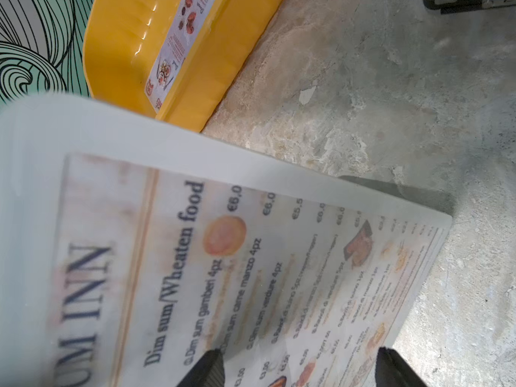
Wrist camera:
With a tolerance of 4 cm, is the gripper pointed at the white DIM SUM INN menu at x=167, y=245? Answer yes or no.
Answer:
no
